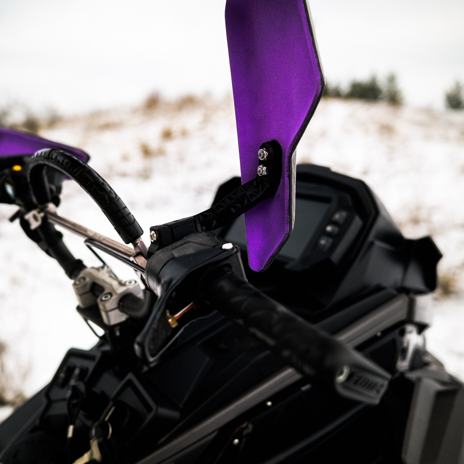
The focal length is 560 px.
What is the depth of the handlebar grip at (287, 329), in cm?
41.4
